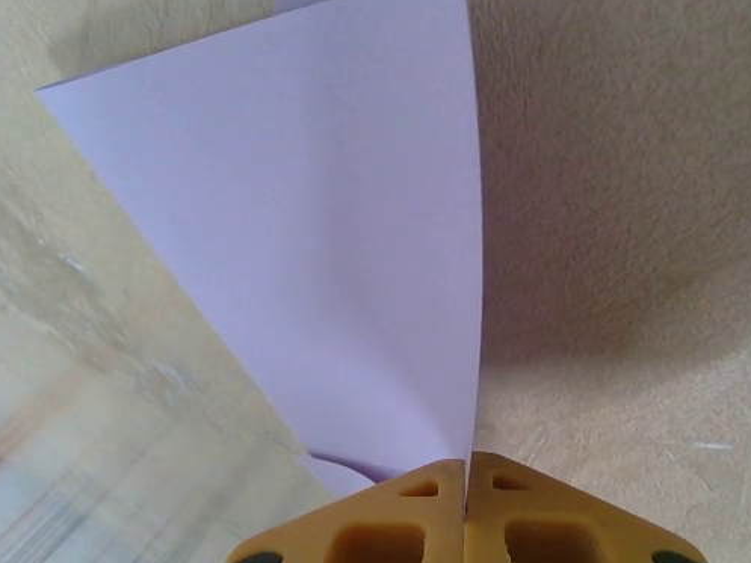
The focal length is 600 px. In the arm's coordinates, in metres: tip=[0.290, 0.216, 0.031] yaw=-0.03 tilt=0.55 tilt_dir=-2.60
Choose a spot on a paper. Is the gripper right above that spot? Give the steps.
Paper: pixel (289, 153)
Going straight down, the gripper lands at: (520, 392)
Error right in the image ≈ -0.040 m
Error up in the image ≈ 0.040 m
Image right, in the arm's axes = (cos(yaw), sin(yaw)) = (cos(-0.03), sin(-0.03)) = (1.000, -0.030)
Image up, in the arm's axes = (-sin(yaw), cos(yaw)) = (0.030, 1.000)
Move = error right × image right + error up × image up = -0.040 × (1.000, -0.030) + 0.040 × (0.030, 1.000) = (-0.039, 0.041) m
New position = tip + move = (0.290, 0.216) + (-0.039, 0.041) = (0.251, 0.257) m
Distance to move = √((-0.039)² + 0.041²) = 0.057 m
Lined up (within 0.02 m)? 0.057 ≥ 0.02, so no
